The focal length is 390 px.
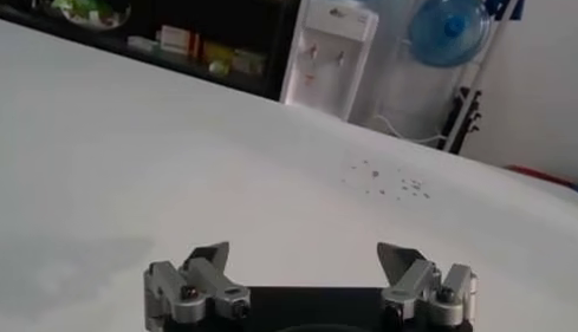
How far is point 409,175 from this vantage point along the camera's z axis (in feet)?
1.78

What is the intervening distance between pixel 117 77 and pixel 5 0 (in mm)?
1808

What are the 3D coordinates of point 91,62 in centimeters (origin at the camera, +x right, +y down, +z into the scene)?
(-32.5, -17.1, 63.5)

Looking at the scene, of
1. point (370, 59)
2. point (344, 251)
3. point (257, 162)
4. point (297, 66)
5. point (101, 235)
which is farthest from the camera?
point (370, 59)

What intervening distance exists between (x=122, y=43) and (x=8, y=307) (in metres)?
1.78

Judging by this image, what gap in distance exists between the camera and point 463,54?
1360mm

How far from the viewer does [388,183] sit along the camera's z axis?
1.669ft

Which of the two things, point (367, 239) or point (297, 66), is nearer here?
point (367, 239)

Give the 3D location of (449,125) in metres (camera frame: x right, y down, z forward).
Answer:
(0.724, -0.181, 1.763)

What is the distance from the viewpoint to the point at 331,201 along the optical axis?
1.451 feet

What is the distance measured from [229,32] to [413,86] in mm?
908

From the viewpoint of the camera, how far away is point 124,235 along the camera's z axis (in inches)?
12.84

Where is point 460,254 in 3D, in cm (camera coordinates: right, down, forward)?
(17.9, 9.3, 41.1)

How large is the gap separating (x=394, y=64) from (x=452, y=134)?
0.44 m

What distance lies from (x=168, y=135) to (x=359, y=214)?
252 mm

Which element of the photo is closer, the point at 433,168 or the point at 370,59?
the point at 433,168

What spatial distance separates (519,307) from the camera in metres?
0.36

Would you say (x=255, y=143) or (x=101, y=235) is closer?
(x=101, y=235)

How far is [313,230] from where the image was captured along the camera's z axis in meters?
0.39

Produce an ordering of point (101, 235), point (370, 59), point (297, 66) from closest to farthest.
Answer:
point (101, 235) < point (297, 66) < point (370, 59)

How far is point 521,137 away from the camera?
183.2cm

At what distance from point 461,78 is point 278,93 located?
32.69 inches

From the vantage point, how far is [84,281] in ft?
0.91
